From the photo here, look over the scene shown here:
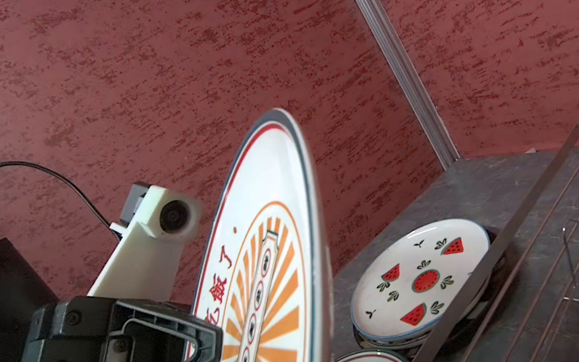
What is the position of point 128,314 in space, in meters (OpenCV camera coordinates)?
(-0.089, 0.073, 0.245)

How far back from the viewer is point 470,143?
80.4 centimetres

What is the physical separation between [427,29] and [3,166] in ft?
2.424

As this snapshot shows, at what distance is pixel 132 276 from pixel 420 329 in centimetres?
28.0

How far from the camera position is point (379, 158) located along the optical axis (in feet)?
2.728

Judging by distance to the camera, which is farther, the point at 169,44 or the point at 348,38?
the point at 348,38

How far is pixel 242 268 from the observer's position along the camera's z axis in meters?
0.194

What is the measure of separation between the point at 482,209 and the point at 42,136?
0.701 m

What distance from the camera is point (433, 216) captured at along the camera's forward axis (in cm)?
66.9

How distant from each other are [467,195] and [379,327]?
32.8cm

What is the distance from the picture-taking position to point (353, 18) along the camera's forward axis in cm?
82.0

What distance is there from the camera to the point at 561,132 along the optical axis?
0.573m

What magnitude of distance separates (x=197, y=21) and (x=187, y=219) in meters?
0.541

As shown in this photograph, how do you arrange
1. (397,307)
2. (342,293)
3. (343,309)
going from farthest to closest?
(342,293), (343,309), (397,307)

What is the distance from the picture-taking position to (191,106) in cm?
73.2

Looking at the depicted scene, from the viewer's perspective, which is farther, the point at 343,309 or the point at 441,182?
the point at 441,182

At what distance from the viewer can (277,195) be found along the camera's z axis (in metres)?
0.162

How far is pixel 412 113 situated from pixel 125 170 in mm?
593

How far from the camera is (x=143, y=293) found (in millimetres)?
275

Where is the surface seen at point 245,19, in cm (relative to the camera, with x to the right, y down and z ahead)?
(-7.4, -28.8, 75.9)

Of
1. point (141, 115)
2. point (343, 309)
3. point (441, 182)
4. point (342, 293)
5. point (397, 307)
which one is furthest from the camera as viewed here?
point (441, 182)

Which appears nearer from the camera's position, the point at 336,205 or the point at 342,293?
the point at 342,293

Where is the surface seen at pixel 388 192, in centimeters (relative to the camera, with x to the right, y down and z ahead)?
(23.3, 2.4, 83.8)
